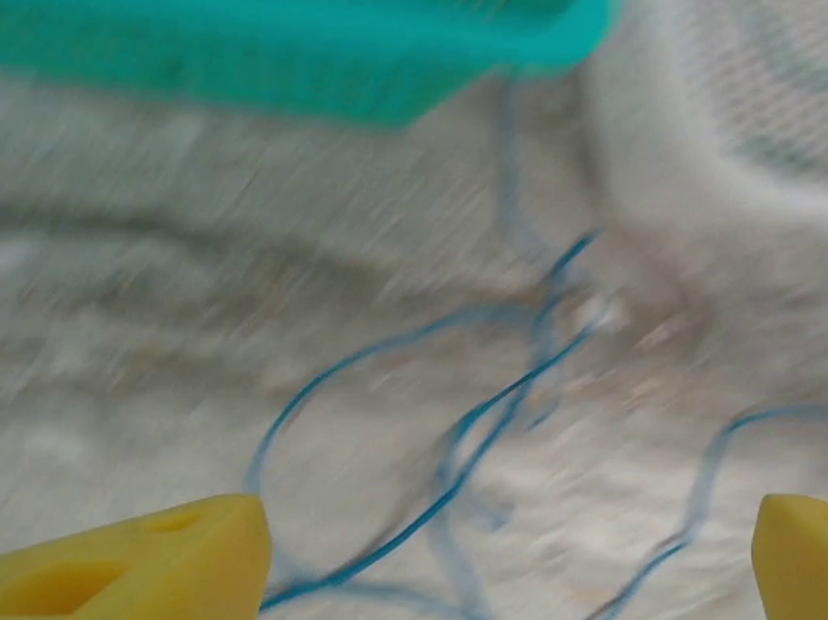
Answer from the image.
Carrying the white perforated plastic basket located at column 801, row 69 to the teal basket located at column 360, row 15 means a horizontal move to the left in the frame.
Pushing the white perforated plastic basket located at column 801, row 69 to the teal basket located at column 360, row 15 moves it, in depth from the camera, closer
